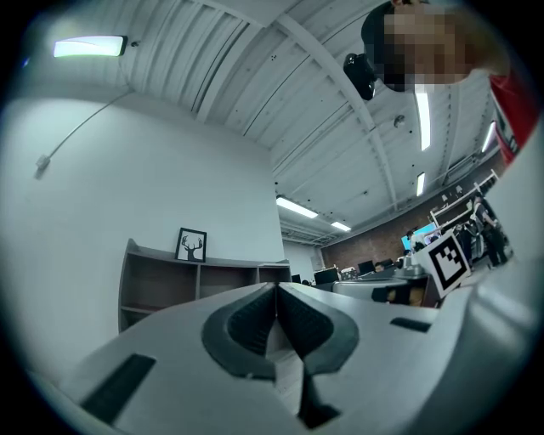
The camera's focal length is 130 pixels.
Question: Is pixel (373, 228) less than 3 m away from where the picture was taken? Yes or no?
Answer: No

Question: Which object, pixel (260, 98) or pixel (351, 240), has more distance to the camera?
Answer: Pixel (351, 240)

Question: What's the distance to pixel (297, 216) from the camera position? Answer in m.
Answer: About 3.21 m

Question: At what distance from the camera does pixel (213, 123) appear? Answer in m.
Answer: About 1.25 m

